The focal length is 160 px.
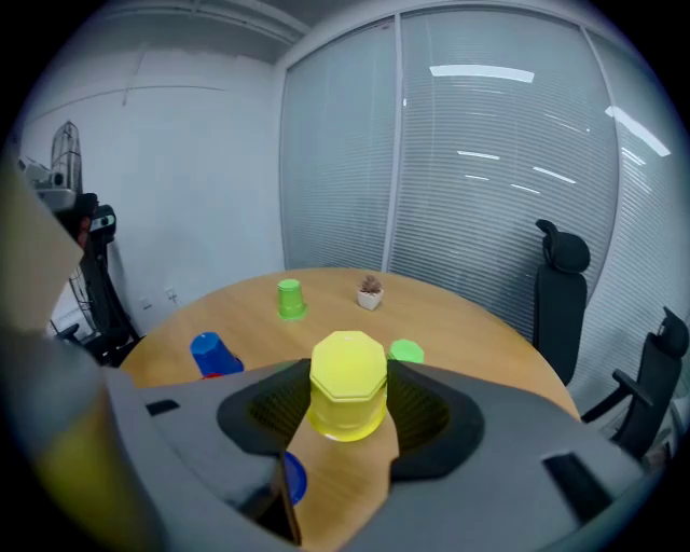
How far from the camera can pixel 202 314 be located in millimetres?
330

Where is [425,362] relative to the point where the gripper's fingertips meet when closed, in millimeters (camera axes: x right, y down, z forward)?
(151, 101, 161)

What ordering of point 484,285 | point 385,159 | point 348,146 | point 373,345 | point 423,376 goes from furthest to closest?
point 348,146 → point 385,159 → point 484,285 → point 373,345 → point 423,376

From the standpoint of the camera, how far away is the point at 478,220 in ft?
1.83

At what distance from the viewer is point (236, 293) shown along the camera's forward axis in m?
0.43

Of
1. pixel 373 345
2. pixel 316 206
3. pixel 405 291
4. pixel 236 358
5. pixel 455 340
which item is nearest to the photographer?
pixel 373 345

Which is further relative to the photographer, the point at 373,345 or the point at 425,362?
the point at 425,362

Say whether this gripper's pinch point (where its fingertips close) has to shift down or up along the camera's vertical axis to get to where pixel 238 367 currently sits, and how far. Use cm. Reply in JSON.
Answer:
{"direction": "down", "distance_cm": 8.8}

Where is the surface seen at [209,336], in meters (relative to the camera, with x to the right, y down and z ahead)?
(-0.198, 0.081, 0.185)

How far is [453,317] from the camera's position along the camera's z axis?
400mm

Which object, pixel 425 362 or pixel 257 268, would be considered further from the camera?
pixel 257 268

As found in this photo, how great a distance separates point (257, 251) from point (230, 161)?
2.766ft

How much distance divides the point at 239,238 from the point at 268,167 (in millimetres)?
692

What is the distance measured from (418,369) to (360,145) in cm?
104.6

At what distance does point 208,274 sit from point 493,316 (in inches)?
75.82

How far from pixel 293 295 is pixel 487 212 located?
2.574 feet

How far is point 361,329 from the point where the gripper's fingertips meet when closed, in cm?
24.7

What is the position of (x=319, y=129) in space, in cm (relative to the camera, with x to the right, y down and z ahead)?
(-19.0, -100.7, 85.3)

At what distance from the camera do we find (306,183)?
1.08 meters

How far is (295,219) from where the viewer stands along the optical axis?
1.28 metres

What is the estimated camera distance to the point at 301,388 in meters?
0.08

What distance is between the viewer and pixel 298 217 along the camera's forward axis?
1259 mm

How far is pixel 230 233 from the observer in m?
1.23

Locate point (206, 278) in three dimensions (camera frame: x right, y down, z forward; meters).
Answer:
(-1.302, -0.013, 1.222)

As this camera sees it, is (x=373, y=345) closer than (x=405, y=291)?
Yes

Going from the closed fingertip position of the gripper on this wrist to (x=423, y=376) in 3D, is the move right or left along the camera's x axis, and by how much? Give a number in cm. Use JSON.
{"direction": "right", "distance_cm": 4.3}

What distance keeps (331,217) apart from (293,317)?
2.808 ft
